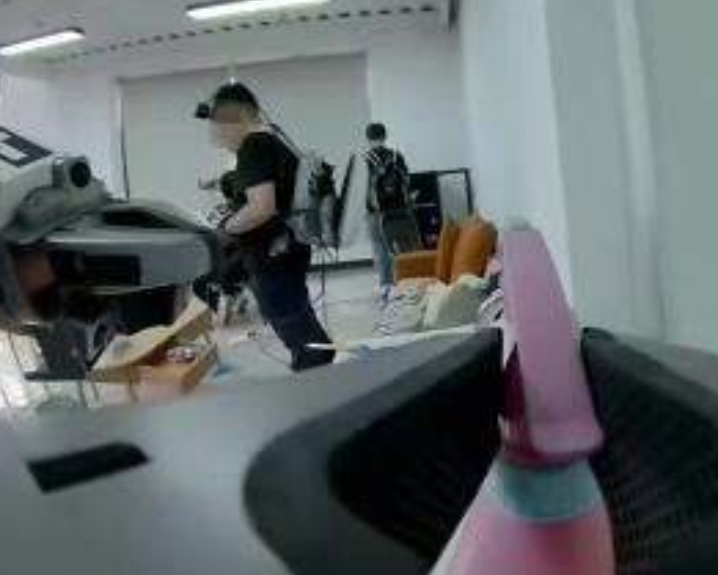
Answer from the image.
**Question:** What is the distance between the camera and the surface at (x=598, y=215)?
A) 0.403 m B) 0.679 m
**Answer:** B

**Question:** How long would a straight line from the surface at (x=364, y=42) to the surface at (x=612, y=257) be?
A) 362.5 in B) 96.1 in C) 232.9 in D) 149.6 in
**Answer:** D

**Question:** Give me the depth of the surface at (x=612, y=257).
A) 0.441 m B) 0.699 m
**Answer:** B

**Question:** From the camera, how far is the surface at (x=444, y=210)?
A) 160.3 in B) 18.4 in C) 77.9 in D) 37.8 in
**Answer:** A

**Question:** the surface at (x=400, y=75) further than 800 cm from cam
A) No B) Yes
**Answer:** A

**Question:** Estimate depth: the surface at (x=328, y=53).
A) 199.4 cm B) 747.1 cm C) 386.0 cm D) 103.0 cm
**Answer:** C

